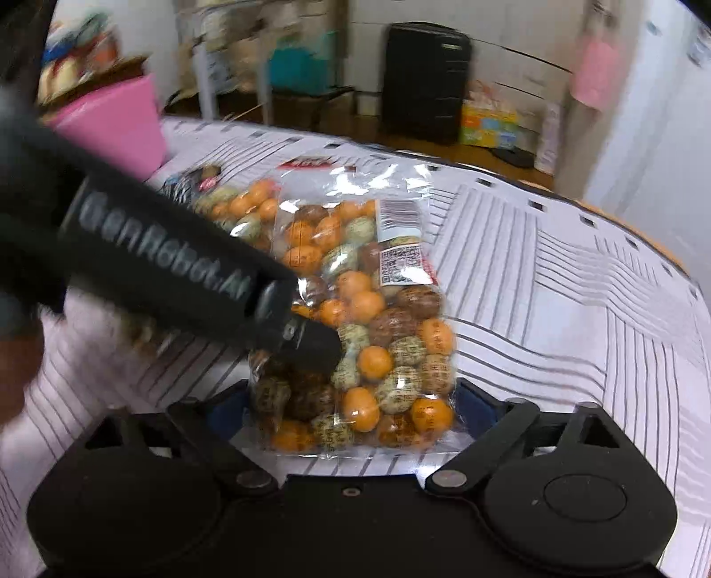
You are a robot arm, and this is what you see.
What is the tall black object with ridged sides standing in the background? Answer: A black suitcase
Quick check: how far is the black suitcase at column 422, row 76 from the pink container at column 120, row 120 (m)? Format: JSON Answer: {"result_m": 1.250}
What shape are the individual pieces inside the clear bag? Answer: They are round, like small balls.
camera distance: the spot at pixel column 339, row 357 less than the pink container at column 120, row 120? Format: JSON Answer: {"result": true}
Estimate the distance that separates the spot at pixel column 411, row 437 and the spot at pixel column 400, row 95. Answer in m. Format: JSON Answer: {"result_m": 1.449}
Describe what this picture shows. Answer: A black gripper is positioned at a clear plastic bag of round orange, brown and speckled pieces on a white patterned surface, with a black suitcase and other household items blurred in the background.
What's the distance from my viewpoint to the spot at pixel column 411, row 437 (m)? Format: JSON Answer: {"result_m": 0.118}
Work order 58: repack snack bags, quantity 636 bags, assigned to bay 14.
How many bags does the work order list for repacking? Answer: 636 bags
